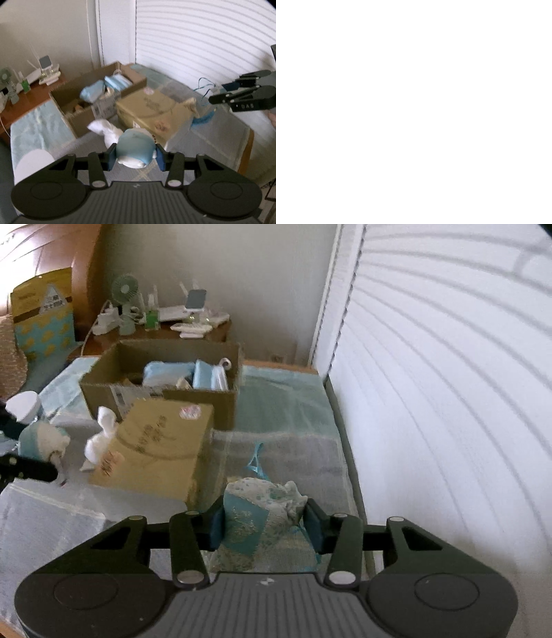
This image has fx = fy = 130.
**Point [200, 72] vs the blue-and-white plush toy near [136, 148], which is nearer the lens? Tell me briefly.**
Closer: the blue-and-white plush toy near [136, 148]

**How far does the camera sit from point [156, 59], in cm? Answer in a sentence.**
The depth is 48.0 centimeters.

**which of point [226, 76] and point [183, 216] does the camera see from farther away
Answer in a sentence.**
The more distant is point [226, 76].

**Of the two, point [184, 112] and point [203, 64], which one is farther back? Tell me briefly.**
Probably point [203, 64].

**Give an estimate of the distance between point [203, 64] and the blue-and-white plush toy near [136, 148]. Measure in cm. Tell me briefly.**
Roughly 35.0 centimeters in a straight line.

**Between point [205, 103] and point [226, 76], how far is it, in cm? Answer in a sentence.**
My estimate is 10.8 centimeters.

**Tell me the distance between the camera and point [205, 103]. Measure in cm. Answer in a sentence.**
It's roughly 35.0 centimeters from the lens.

